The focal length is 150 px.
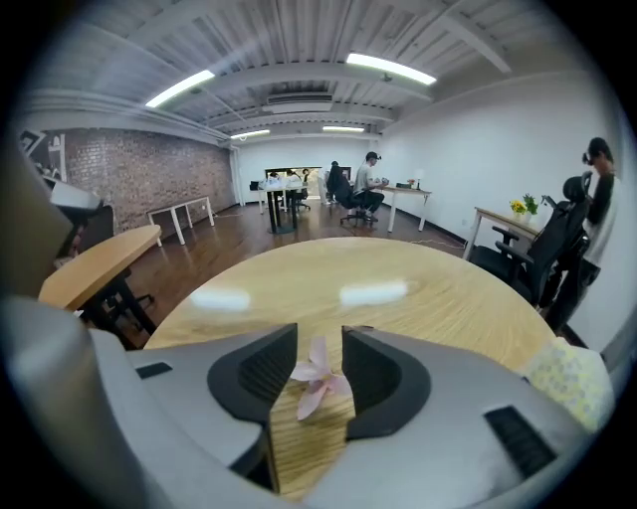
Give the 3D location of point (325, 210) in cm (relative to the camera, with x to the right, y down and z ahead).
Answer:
(16.0, -117.3, 404.6)

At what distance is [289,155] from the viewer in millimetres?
4826

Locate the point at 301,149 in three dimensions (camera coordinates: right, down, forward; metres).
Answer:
(-0.686, -3.716, 4.756)

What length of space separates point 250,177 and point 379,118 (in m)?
4.755

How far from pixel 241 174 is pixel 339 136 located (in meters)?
3.819

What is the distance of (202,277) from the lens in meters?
1.347

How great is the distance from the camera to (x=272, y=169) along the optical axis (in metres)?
5.017

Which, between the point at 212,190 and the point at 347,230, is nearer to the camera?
the point at 347,230

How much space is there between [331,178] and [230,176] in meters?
4.715

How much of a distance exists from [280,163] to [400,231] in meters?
4.763

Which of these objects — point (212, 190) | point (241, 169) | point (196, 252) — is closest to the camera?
point (196, 252)

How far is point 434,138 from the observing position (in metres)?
2.101

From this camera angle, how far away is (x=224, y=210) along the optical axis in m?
4.615

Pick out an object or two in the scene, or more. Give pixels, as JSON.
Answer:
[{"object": "small pink flower", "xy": [316, 382]}, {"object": "pale packet", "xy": [566, 380]}]

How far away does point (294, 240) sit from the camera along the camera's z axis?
2.174m

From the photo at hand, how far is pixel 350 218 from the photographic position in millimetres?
2927

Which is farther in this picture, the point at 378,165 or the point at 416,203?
the point at 378,165

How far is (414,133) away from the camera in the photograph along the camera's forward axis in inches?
101.48
